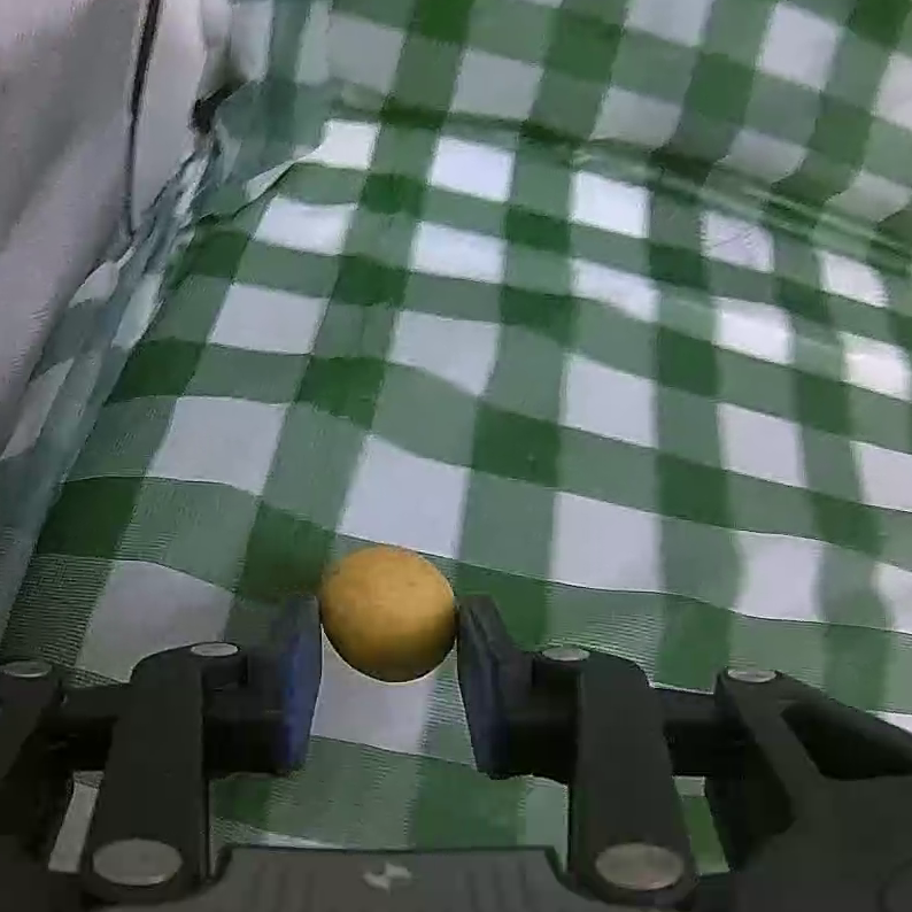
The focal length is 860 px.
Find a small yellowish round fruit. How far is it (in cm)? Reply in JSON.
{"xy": [387, 602], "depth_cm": 13.9}
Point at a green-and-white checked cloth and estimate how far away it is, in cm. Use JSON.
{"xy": [795, 89], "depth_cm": 32.9}
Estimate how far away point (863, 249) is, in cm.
37.2
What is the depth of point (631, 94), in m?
0.341
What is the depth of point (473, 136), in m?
0.368
